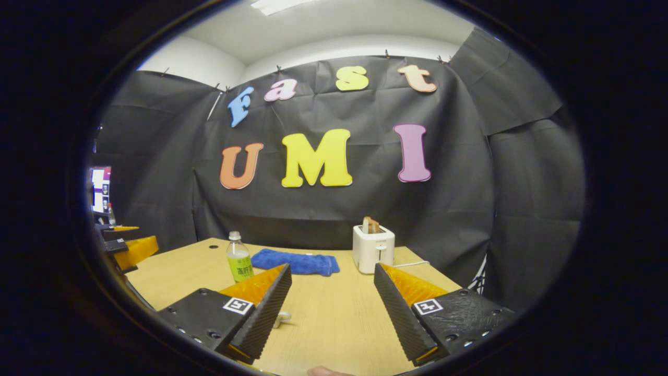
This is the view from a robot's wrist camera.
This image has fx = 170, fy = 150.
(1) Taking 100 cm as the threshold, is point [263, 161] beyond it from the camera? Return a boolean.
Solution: false
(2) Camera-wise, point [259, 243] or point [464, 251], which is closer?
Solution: point [464, 251]
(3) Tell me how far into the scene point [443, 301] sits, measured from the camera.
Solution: 6.2 cm
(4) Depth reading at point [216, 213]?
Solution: 92.2 cm
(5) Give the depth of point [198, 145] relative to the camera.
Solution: 91.1 cm
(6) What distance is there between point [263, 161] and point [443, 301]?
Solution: 94.6 cm
